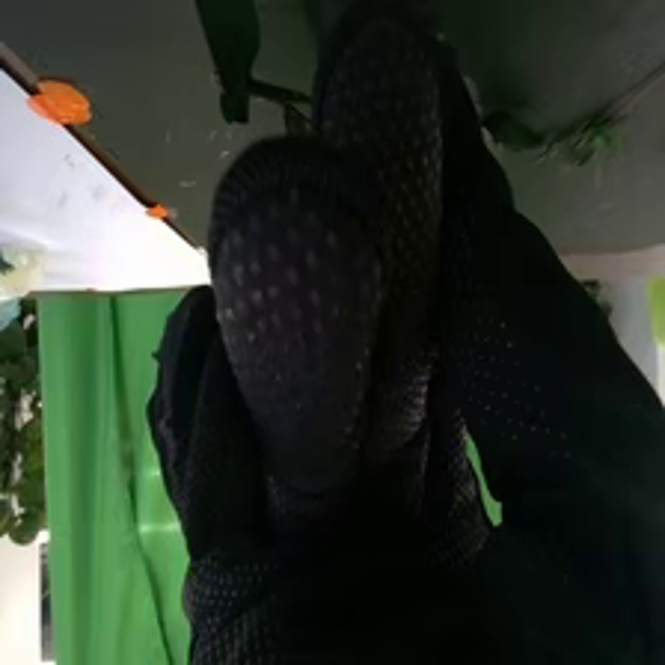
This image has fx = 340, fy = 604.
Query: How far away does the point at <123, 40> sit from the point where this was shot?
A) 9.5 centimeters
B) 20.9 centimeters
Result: A) 9.5 centimeters
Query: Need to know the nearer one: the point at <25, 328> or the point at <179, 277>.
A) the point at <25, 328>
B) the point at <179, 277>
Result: B) the point at <179, 277>
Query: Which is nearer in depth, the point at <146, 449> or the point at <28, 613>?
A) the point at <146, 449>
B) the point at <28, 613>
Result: A) the point at <146, 449>
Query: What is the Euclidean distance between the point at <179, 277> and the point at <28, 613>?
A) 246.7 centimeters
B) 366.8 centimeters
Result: B) 366.8 centimeters
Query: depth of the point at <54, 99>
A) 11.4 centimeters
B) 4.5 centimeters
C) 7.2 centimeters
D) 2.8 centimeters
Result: A) 11.4 centimeters
